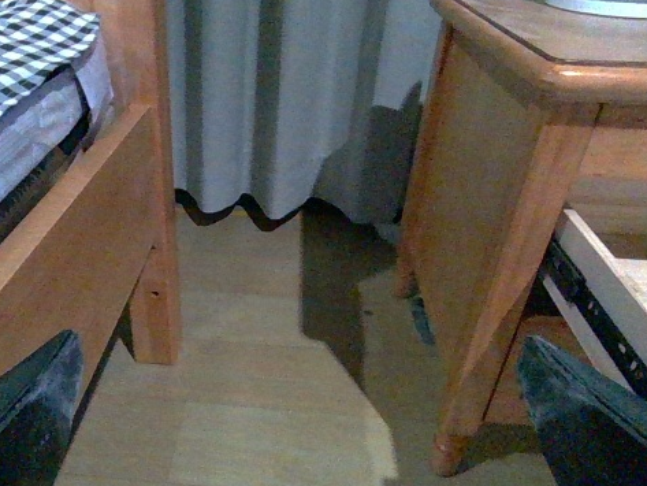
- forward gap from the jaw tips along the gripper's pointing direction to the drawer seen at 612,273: 232 mm.
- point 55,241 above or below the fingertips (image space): Above.
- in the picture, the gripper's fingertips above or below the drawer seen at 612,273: Below.
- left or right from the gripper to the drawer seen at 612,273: Right.
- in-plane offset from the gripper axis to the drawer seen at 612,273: 241 mm to the right, 137 mm down.
